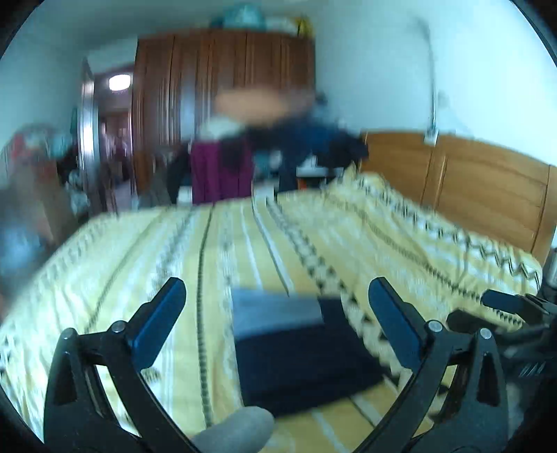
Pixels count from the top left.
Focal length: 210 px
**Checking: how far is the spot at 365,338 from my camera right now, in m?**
~0.408 m

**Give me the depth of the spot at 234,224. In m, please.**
~1.059 m

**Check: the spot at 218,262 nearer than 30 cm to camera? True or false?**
false

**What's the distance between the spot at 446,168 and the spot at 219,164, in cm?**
~155.8 cm

